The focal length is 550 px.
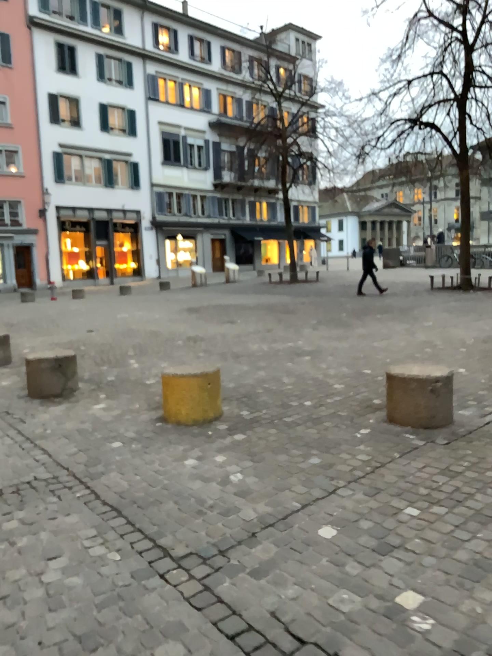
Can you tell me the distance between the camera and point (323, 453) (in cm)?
366

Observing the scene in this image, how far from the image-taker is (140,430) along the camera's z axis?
4324 mm

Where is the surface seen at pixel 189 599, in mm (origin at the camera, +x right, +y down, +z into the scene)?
(-222, 1119, 2199)

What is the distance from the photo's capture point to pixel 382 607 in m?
2.09

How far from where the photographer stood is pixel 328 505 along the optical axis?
2932 millimetres

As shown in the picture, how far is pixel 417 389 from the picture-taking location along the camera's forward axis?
403cm

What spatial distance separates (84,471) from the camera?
3592mm

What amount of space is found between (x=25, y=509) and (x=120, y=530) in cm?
65

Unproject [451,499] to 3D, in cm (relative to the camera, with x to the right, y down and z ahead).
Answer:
(110, 95, 291)

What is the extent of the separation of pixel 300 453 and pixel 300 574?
137 cm

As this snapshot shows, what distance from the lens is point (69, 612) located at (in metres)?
2.12

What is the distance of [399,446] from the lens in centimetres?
374

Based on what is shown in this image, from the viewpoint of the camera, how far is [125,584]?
2311 millimetres

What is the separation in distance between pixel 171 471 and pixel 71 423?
155 centimetres

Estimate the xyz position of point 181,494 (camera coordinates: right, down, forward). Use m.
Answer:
(-0.36, 1.00, 3.16)

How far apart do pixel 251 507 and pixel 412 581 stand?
0.98 metres
